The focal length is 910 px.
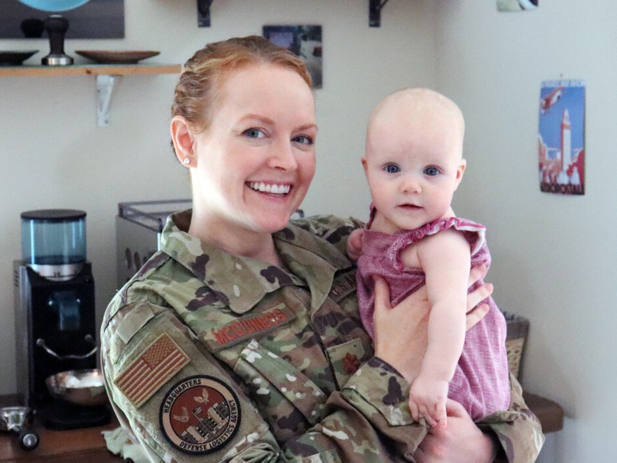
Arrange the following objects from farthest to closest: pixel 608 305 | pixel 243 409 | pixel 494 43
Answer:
pixel 494 43 > pixel 608 305 > pixel 243 409

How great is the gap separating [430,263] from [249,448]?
0.44 meters

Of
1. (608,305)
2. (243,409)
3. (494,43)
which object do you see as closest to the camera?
(243,409)

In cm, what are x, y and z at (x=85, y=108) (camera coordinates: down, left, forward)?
(-39, 71, 287)

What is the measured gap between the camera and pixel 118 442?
2366mm

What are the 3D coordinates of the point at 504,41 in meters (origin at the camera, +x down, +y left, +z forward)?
(-0.59, -0.61, 2.82)

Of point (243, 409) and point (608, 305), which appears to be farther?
point (608, 305)

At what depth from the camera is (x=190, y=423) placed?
1367 mm

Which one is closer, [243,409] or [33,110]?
[243,409]

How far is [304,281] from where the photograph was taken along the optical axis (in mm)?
1621

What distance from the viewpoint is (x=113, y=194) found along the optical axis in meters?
2.94

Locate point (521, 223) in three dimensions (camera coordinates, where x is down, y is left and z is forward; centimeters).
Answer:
(-2, -65, 276)

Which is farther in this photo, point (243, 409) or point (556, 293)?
point (556, 293)

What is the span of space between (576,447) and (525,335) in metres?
0.35

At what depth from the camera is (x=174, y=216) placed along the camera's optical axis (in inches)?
65.6

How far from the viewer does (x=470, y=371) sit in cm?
156

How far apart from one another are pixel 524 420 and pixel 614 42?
1181 millimetres

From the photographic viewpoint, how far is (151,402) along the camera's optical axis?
1363 millimetres

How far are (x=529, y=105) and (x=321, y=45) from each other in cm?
80

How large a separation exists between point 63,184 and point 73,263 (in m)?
0.33

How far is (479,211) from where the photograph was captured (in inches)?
118

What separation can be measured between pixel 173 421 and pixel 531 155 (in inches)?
65.8

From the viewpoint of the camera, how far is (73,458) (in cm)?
234
